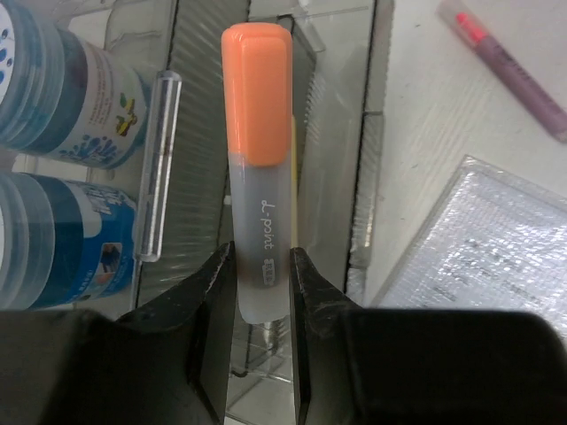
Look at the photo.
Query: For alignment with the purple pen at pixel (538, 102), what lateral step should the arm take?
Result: 16.4 cm right
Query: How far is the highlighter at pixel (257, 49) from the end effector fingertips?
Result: 8.1 cm
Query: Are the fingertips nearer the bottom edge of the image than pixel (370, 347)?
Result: no
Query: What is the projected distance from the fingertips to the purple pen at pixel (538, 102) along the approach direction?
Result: 10.6 cm
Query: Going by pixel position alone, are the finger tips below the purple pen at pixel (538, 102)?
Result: yes
